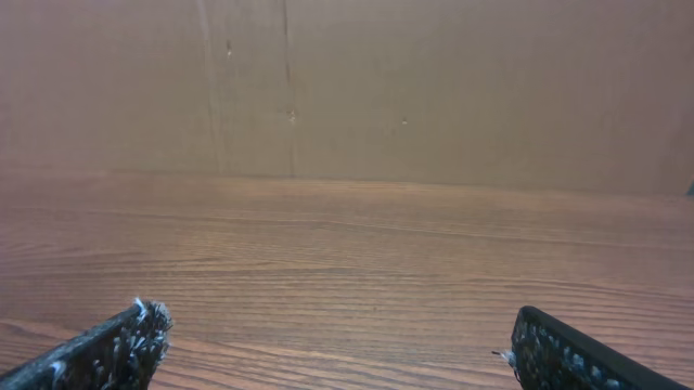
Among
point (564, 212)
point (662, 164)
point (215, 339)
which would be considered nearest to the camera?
point (215, 339)

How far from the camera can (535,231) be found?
1.564 feet

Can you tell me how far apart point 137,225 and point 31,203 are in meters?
0.231

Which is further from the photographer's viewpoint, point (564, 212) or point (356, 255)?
point (564, 212)

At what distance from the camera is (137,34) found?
0.584m

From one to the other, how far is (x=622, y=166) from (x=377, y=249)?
449 mm

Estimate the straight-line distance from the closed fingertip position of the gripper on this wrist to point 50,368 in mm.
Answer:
61

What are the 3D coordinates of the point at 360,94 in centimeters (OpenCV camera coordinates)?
(2.8, -16.2, 57.9)

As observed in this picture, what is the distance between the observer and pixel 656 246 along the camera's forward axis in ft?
1.452

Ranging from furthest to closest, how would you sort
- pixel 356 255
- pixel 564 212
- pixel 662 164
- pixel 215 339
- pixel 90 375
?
1. pixel 662 164
2. pixel 564 212
3. pixel 356 255
4. pixel 215 339
5. pixel 90 375

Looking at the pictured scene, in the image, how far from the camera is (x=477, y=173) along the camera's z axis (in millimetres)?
608

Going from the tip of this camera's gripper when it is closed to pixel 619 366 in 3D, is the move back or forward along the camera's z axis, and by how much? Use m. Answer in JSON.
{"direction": "back", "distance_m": 0.032}

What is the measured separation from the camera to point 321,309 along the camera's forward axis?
35.0 centimetres

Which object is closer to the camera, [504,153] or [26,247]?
[26,247]

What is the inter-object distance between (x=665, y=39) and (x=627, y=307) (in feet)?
1.307

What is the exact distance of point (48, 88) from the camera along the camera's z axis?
0.645 metres

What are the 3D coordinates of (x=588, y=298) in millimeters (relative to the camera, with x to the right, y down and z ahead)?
(252, 109, 360)

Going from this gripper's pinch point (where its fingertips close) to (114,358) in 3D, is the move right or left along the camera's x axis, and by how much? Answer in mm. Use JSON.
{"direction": "left", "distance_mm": 46}

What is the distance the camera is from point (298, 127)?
61.5cm

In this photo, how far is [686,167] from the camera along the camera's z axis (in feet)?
1.836

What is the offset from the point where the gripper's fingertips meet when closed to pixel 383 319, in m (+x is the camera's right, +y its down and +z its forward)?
(0.038, 0.086, 0.243)

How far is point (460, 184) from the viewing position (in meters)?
0.615

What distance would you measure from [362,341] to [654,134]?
0.570 meters

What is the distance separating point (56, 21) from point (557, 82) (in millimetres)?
825

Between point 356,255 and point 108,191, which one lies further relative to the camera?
point 108,191

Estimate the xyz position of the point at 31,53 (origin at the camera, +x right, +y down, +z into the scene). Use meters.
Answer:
(-0.555, -0.249, 0.621)

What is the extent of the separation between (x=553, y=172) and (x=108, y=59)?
2.592 ft
